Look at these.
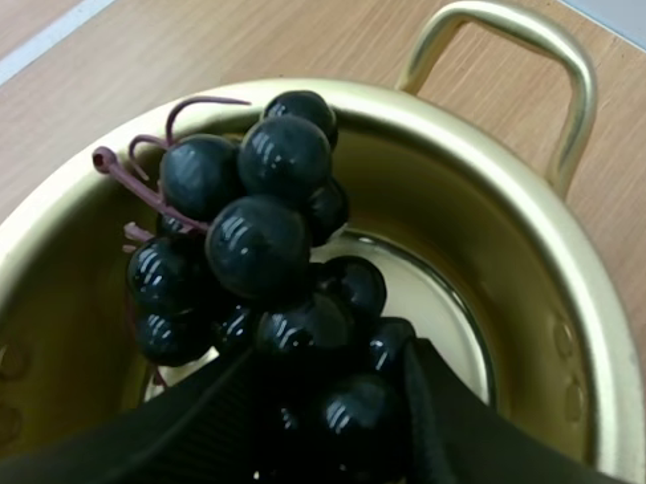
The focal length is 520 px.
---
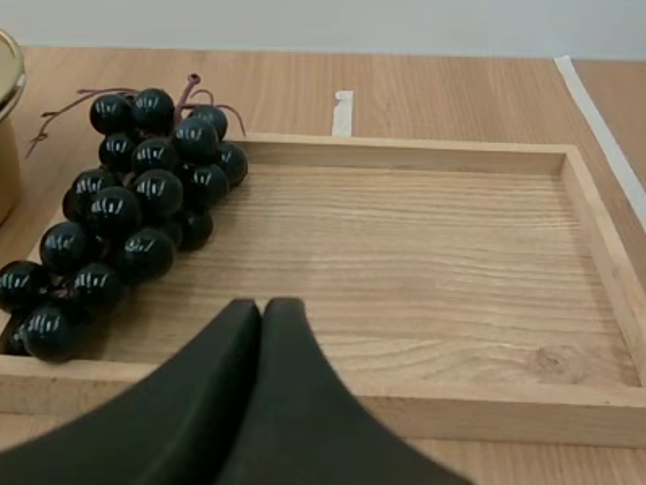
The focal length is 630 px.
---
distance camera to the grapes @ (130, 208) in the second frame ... 23.9 centimeters.
